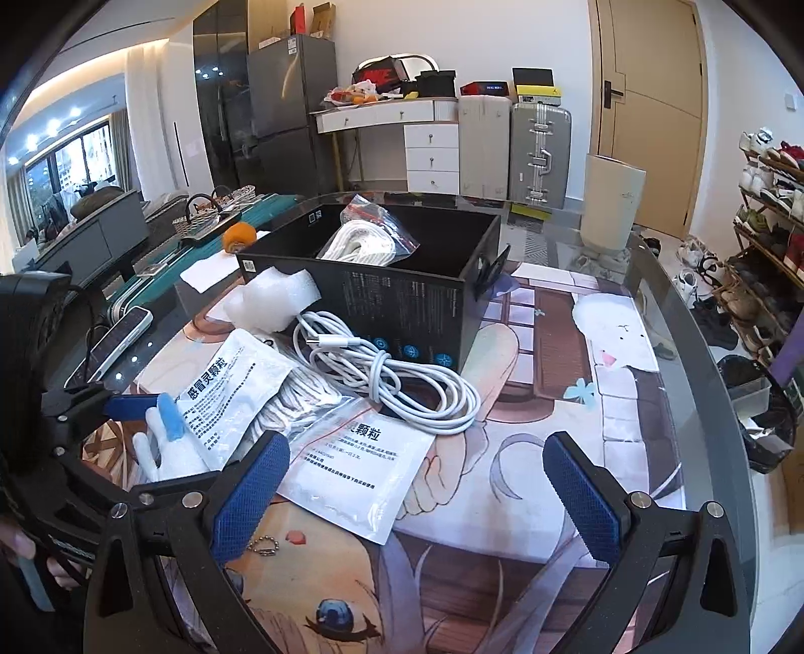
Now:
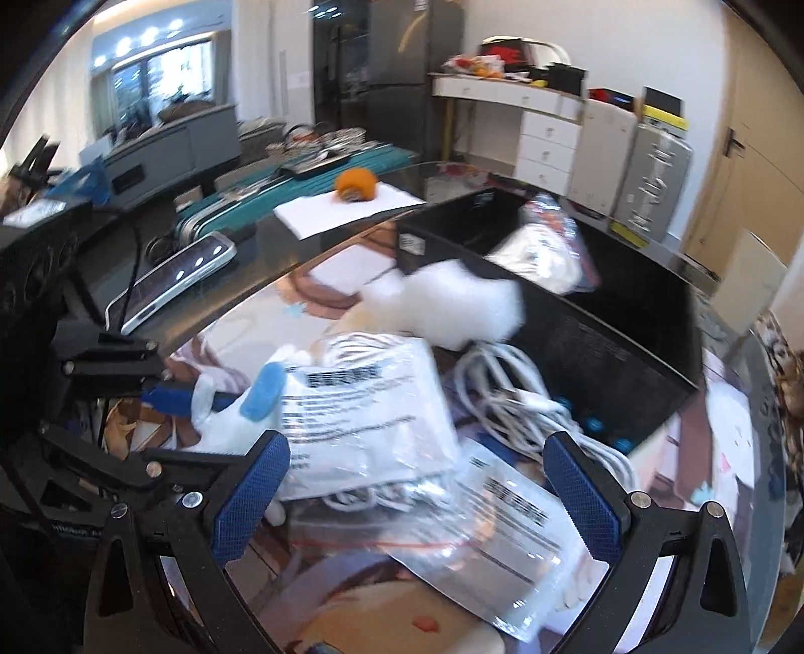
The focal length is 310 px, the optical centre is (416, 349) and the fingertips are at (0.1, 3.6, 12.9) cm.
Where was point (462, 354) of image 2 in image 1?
[292, 330]
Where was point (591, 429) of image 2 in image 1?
[410, 355]
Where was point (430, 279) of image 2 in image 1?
[254, 285]
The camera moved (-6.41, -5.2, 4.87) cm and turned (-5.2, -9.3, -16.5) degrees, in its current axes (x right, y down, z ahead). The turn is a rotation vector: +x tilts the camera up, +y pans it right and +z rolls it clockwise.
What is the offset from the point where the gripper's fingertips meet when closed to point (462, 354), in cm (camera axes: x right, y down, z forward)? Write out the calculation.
Same point in image 1: (292, 330)
Lens distortion: too large to triangulate
Estimated depth: about 15.6 cm
Right of the camera = (x - centre x) * depth / focal length = (462 - 416) * 15.6 / 310 = 2.3 cm
Down from the camera = (y - centre y) * depth / focal length = (354 - 349) * 15.6 / 310 = 0.3 cm
From the fingertips = (right, down, depth) - fingertips = (2.3, 0.3, 15.6) - (0.1, 3.6, 12.9) = (2.2, -3.3, 2.7) cm
Would the fingertips close on that exact spot? no
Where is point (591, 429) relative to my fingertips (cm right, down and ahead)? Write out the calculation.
Same point in image 1: (410, 355)
Lens distortion: too large to triangulate
Estimated depth: about 14.2 cm
Right of the camera: about 9.3 cm
Down from the camera: about 4.3 cm
From the fingertips = (right, down, depth) - fingertips = (9.3, 4.3, 14.2) - (0.1, 3.6, 12.9) = (9.2, 0.7, 1.3) cm
Would the fingertips close on that exact spot? no
